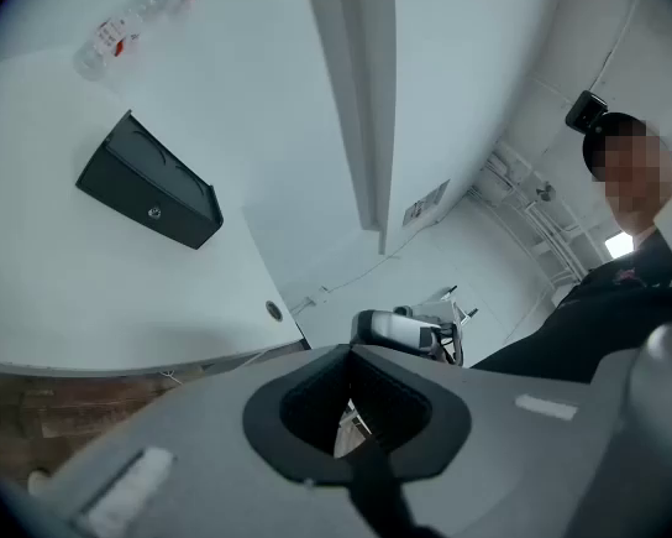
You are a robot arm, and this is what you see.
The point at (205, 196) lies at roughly 33 centimetres from the camera.
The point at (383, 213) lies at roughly 126 centimetres from the camera.
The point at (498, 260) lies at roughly 170 centimetres from the camera.
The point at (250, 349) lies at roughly 32 centimetres from the camera.
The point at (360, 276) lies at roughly 204 centimetres from the camera.
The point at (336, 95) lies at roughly 51 centimetres from the camera.
